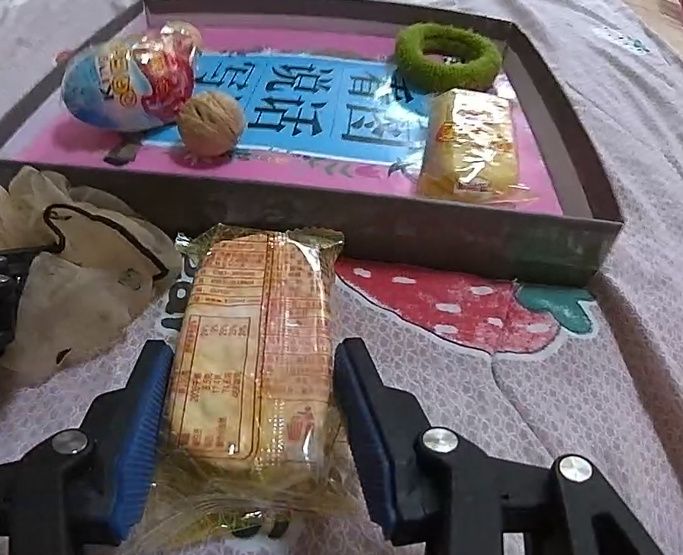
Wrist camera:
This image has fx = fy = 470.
In terms of distance to the camera, between the wrapped cracker packet at pixel [254, 346] and the spot at [344, 8] the larger belongs to the spot at [344, 8].
The z-distance from the camera to the spot at [234, 371] is 107 millimeters.
The depth of the spot at [302, 130] is 237 millimeters.
Taking the spot at [210, 431] as the reference, the spot at [288, 328] is farther away by 21 millimeters.
